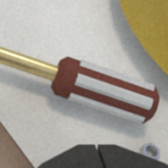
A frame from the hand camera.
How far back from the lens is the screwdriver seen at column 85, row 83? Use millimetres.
The screwdriver seen at column 85, row 83 sits about 207 millimetres away.
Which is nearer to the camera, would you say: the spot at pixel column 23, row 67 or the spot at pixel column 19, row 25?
The spot at pixel column 23, row 67 is closest.
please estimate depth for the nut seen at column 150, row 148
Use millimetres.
220 millimetres from the camera.
